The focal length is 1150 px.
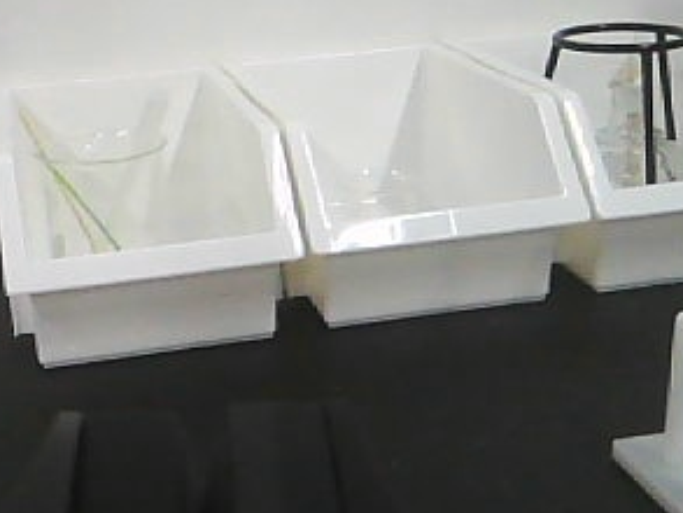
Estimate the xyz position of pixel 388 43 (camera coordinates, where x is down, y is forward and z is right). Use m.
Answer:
(-0.153, 0.826, 0.033)

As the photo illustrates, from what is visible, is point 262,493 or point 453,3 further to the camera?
point 453,3

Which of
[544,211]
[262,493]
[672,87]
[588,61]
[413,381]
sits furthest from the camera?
[672,87]

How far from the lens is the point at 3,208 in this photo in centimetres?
57.2

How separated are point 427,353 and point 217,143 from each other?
195mm

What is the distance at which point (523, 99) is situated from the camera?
0.675 m

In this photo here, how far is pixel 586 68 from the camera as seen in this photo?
0.745 meters

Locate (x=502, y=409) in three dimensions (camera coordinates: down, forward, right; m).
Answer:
(0.072, 0.560, 0.075)

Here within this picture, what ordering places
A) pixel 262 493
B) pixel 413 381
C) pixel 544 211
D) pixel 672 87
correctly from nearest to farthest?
pixel 262 493, pixel 413 381, pixel 544 211, pixel 672 87

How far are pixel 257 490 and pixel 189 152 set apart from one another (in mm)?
679

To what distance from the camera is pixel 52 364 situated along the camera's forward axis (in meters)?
0.602

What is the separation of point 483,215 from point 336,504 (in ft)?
1.759

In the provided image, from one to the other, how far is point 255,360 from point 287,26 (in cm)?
28.8

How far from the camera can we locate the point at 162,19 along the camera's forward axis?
30.34 inches

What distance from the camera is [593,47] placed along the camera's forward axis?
0.707 m

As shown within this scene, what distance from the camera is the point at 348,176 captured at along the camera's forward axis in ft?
2.751

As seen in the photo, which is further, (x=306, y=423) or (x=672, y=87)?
(x=672, y=87)

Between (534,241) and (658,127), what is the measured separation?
0.493ft

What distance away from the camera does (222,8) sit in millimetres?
781

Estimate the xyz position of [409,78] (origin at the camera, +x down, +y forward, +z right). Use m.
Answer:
(-0.127, 0.826, 0.048)

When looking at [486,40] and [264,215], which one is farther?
[486,40]

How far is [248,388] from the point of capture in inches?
22.82

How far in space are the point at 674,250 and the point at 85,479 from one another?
0.623 meters
